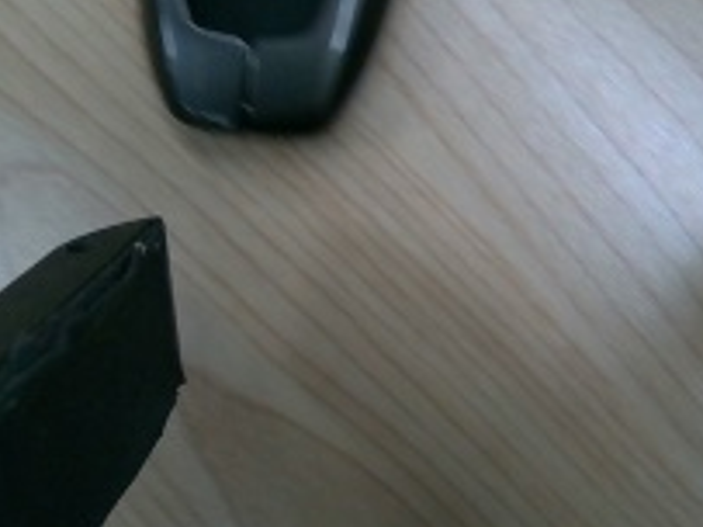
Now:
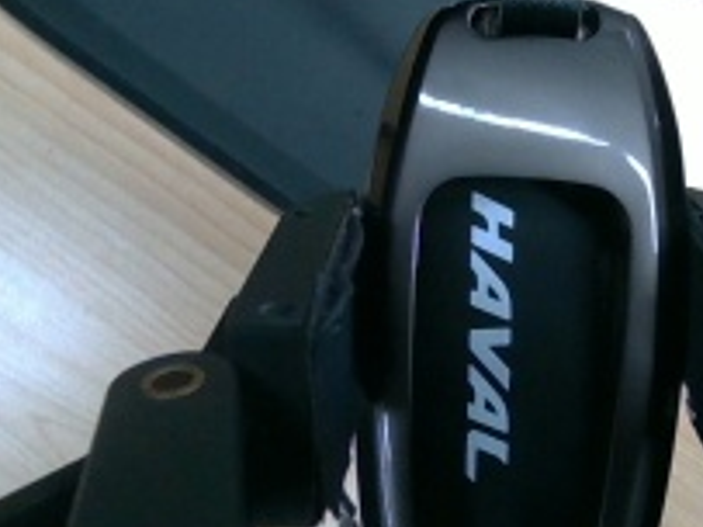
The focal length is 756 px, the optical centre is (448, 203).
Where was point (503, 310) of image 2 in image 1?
moved
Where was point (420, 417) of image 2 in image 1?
moved
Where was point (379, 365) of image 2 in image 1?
moved
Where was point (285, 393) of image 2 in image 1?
on the gripper
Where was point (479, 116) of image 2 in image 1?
out of view
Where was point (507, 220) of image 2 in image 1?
moved
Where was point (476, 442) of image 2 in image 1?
moved
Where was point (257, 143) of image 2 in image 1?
out of view
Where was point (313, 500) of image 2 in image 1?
on the gripper
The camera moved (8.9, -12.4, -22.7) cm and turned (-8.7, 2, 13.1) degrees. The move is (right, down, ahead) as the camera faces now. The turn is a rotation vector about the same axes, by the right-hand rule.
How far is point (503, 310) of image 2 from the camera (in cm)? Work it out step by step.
Match in image 1: it moved, so can't triangulate
Estimated depth ≈ 9.1 cm
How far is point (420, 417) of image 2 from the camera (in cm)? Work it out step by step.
Match in image 1: it moved, so can't triangulate
Estimated depth ≈ 9.3 cm
